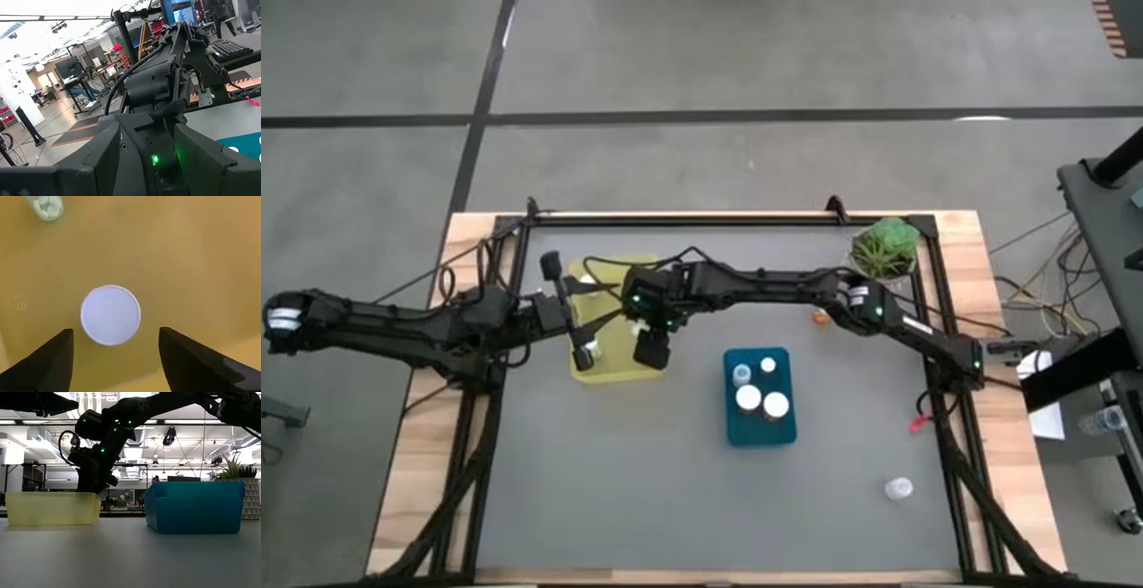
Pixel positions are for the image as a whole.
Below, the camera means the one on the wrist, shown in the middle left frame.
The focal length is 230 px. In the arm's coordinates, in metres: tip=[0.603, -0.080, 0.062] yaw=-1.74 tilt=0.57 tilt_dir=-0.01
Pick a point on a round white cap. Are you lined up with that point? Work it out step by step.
Round white cap: pixel (111, 314)
Going straight down, the gripper lands at: (121, 340)
Offset right in the picture: about -0.005 m
Offset up in the picture: about 0.009 m
Picture right, in the arm's axes = (cos(yaw), sin(yaw)) = (cos(-1.74), sin(-1.74)) = (-0.168, -0.986)
Picture up, in the arm's axes = (-sin(yaw), cos(yaw)) = (0.986, -0.168)
Move = offset right * picture right + offset up * picture up = -0.005 * (-0.168, -0.986) + 0.009 * (0.986, -0.168) = (0.010, 0.003) m
New position = tip + move = (0.603, -0.080) + (0.010, 0.003) = (0.613, -0.077) m
Distance to move = sqrt(0.010^2 + 0.003^2) = 0.010 m
Lined up (within 0.02 m)? 0.010 < 0.02, so yes
